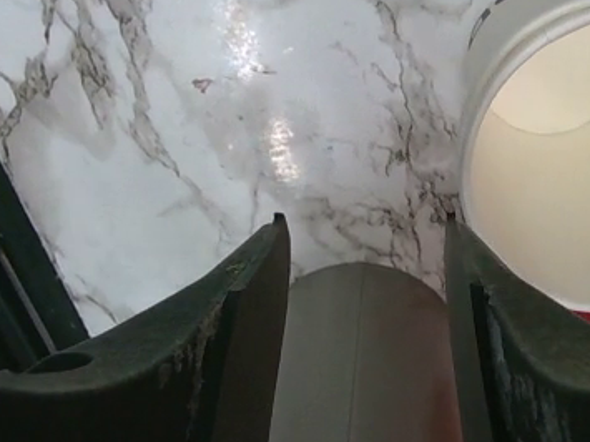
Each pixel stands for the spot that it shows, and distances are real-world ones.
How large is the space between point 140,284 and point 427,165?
0.163 meters

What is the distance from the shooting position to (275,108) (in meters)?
0.300

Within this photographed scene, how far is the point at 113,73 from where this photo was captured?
0.996ft

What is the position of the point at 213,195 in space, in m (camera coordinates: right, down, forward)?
(-0.039, -0.013, 0.327)

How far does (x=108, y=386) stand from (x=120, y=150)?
0.269 m

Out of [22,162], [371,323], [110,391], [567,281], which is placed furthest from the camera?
[22,162]

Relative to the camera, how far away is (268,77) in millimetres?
294

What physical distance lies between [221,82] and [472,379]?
0.725 ft

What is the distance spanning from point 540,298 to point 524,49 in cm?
7.5

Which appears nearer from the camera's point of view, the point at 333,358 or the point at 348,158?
the point at 333,358

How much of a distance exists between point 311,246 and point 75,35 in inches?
5.76

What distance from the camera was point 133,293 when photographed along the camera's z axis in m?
0.362

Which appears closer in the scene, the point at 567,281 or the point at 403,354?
the point at 567,281

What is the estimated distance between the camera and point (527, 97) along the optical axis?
278mm

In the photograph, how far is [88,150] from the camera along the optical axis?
1.064 ft

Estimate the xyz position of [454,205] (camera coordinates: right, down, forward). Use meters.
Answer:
(0.078, -0.007, 0.312)

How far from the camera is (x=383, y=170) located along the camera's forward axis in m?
0.308

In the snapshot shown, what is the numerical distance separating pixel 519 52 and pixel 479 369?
0.086 m

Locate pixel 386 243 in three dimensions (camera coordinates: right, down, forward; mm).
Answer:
(46, 11, 326)

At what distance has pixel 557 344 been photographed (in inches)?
3.09

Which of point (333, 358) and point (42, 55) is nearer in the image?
point (333, 358)

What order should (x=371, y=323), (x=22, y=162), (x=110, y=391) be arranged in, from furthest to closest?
(x=22, y=162) → (x=371, y=323) → (x=110, y=391)

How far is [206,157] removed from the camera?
12.49 inches
